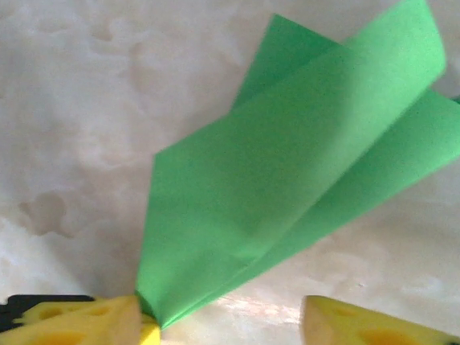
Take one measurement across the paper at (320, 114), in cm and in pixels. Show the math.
Real span ~ 13.8 cm
Endpoints: (147, 218), (440, 43)
Span in pixels = sqrt((440 - 147)**2 + (218 - 43)**2) = 341 px
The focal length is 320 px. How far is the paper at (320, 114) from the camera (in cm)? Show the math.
Distance = focal length * real span / span in pixels = 320 * 13.8 / 341 = 13.0 cm
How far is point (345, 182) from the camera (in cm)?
12.0
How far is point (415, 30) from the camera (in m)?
0.11
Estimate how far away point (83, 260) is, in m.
0.18
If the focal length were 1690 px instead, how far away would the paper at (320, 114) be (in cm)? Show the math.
Distance = focal length * real span / span in pixels = 1690 * 13.8 / 341 = 68.4 cm
